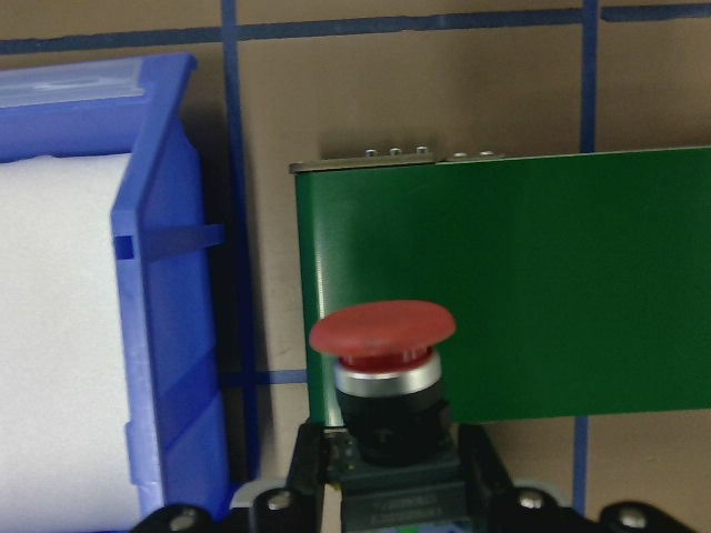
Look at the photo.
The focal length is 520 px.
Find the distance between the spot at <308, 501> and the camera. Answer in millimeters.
Close to 116 millimeters.
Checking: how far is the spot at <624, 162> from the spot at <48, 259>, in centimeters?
That's roughly 35.4 centimeters.
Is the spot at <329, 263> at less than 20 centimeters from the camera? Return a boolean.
false
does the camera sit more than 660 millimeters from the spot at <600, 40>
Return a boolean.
false
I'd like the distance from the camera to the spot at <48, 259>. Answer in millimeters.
I'd say 332 millimeters.
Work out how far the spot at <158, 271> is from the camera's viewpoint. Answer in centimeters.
The spot at <158, 271> sits about 26.5 centimeters away.
